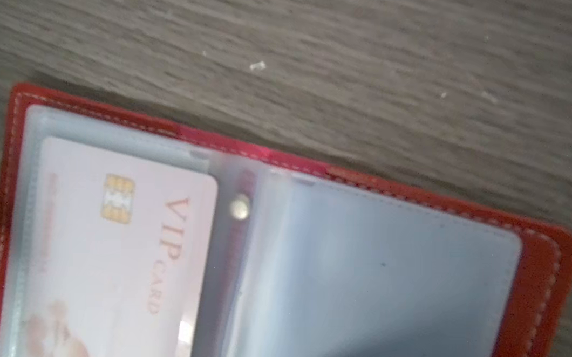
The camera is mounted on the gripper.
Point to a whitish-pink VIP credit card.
(123, 305)
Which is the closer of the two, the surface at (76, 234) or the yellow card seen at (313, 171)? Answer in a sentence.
I don't see any yellow card in this image.
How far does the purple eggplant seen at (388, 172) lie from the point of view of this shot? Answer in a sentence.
No purple eggplant in view, so I can't say.
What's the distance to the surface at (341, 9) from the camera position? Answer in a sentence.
It's about 9 centimeters away.
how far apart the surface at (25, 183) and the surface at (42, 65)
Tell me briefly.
Somewhere around 3 centimeters.
